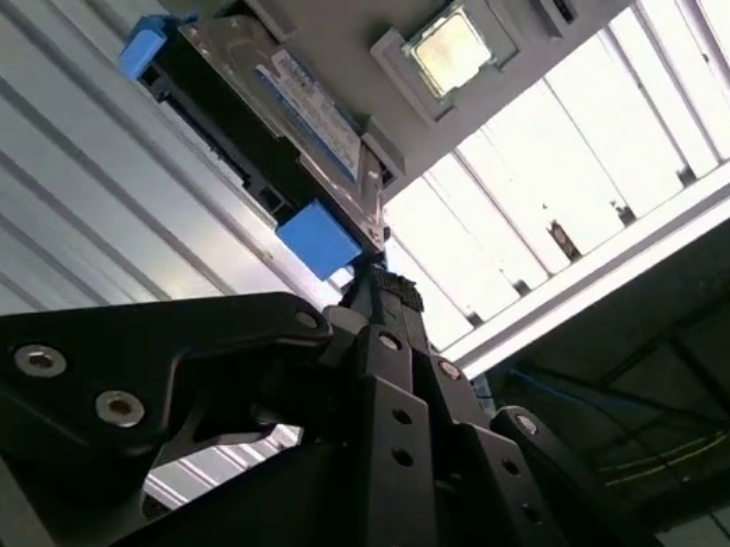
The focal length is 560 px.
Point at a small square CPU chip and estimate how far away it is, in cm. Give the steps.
Position in the image: (450, 49)
Edge pixels: (431, 26), (468, 80)
Size in pixels = √((468 − 431)² + (80 − 26)²) = 65 px
Physical size ≈ 3.4 cm
Distance from the camera = focal length × physical size ÷ size in pixels = 560 × 3.4 ÷ 65 = 29.3 cm
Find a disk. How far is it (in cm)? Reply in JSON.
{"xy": [271, 99], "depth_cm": 20.3}
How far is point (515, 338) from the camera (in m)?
0.41
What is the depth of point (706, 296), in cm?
127.7
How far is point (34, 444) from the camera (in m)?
0.07
